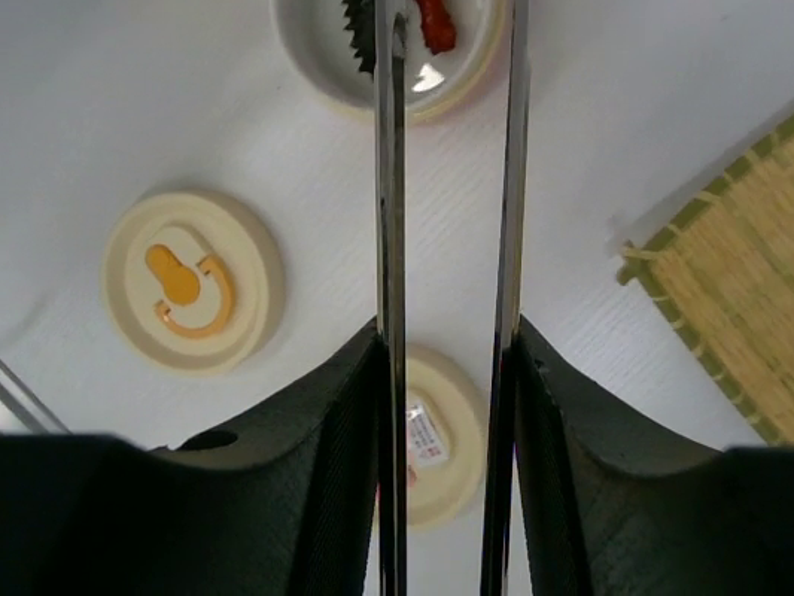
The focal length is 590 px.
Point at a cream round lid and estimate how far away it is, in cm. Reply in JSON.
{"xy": [191, 274], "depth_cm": 34.9}
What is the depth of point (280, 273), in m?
0.354
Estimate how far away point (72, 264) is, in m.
0.382
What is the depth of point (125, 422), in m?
0.394
